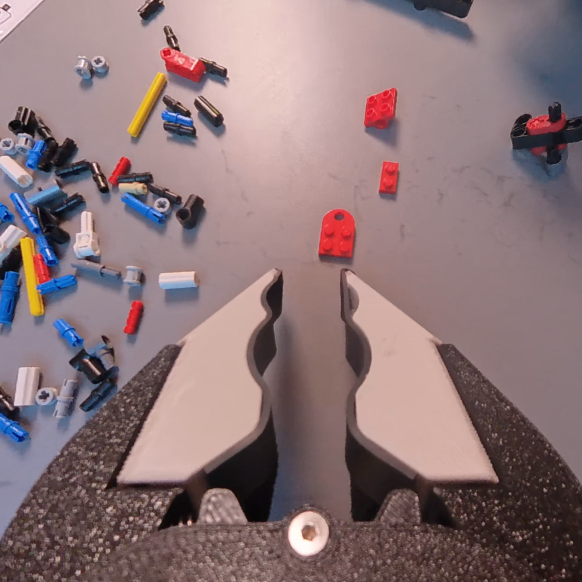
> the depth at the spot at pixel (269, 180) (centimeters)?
Close to 18.4 centimeters.
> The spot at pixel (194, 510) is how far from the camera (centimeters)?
Approximately 6.3 centimeters.
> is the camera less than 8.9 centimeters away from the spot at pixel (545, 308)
no
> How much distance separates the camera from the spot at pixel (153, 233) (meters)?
Maybe 0.181 meters.
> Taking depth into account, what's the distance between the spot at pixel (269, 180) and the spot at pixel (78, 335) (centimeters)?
~11.6 centimeters
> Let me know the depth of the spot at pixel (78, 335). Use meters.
Estimated at 0.164 meters.
